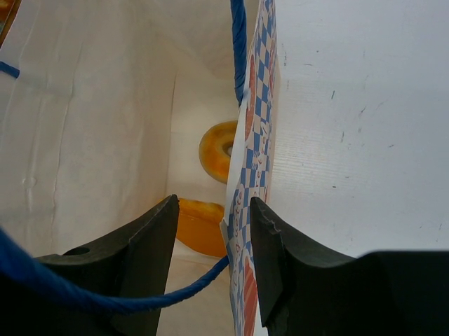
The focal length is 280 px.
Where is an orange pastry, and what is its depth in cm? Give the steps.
Location: (215, 145)
Edges: (211, 175), (220, 123)
Apparent size = √((220 - 211)² + (175 - 123)²) = 53 px
Actual size ≈ 7.1 cm
Distance from the camera = focal length × actual size / apparent size = 280 × 7.1 / 53 = 37.5 cm
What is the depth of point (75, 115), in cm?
18.9
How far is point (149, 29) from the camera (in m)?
0.28
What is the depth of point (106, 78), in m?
0.22
